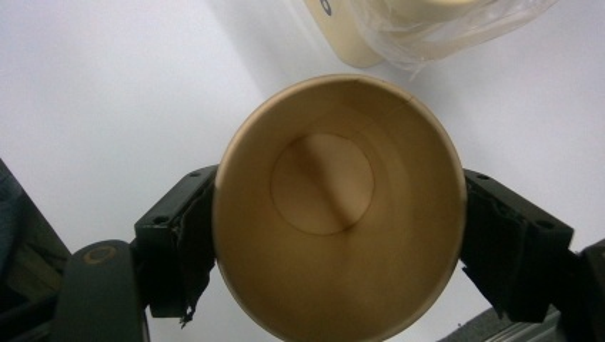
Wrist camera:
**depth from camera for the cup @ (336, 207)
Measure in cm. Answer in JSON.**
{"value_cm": 16.2}

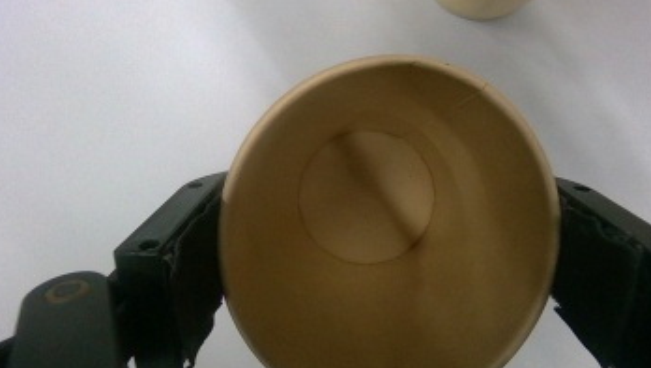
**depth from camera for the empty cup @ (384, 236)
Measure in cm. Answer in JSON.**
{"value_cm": 15.9}

